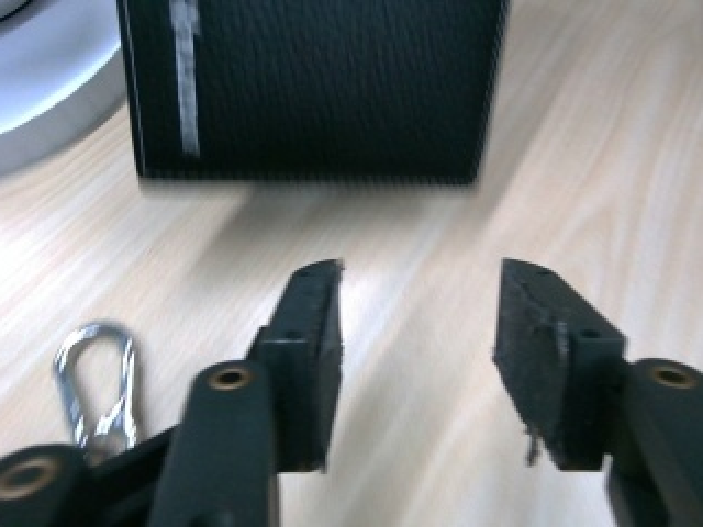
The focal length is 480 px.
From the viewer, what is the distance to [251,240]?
6.53 inches

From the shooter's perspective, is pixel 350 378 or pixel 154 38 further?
pixel 350 378

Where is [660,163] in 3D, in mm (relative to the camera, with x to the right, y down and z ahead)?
(123, -40, 181)

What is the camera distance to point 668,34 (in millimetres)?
219

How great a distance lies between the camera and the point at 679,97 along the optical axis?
0.199 meters

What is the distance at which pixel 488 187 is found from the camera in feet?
0.578

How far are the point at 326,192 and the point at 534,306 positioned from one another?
108 mm

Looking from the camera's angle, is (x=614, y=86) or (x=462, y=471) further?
(x=614, y=86)

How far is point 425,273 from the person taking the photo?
0.159 metres

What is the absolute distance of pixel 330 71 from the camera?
0.133 metres

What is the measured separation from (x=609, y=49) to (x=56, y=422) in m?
0.260

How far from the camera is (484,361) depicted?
0.474 feet

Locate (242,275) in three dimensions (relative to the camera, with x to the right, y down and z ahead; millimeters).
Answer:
(-35, 4, 160)

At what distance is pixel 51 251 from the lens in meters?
0.164

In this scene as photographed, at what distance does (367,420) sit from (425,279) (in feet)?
0.161

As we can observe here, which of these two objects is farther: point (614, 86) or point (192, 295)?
point (614, 86)

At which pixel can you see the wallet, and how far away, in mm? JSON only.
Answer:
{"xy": [313, 88], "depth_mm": 134}

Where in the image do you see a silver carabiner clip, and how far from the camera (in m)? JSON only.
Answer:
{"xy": [97, 380], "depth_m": 0.143}
